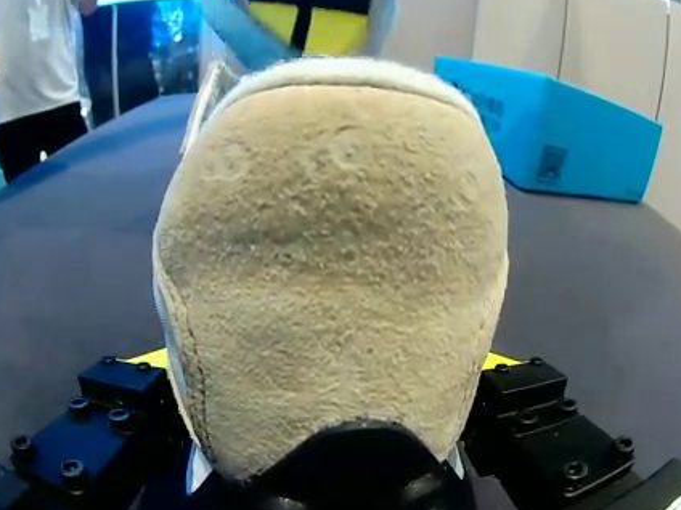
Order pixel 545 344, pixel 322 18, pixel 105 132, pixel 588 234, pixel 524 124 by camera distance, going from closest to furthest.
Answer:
pixel 322 18, pixel 545 344, pixel 588 234, pixel 524 124, pixel 105 132

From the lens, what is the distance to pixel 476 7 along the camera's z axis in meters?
1.343

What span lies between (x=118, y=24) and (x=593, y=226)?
2236 millimetres

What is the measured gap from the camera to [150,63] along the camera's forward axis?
159.8 cm

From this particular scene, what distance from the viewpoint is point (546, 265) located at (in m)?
0.233

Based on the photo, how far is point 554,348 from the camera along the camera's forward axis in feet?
0.529

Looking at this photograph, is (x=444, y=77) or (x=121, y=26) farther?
(x=121, y=26)

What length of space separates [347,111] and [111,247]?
221 millimetres

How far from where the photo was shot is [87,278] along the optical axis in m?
0.170

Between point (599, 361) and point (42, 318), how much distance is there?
32.3cm

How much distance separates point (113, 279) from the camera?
0.173 meters

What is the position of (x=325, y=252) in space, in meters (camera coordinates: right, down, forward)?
(-0.002, 0.000, 0.054)

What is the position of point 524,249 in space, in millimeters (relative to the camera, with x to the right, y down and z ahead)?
(151, -1, 250)

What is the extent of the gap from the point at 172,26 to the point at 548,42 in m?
2.390

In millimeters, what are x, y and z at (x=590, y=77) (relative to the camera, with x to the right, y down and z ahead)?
(1691, -1109, 1558)

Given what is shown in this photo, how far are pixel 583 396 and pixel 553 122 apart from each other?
0.314m

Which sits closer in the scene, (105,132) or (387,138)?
(387,138)

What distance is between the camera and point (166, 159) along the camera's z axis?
13.55 inches

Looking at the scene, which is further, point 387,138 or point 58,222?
point 58,222

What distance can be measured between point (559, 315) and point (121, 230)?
314mm

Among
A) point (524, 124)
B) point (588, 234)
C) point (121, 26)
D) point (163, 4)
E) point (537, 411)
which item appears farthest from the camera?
point (163, 4)

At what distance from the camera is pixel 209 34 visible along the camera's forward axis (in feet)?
5.362

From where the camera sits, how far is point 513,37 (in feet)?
4.794
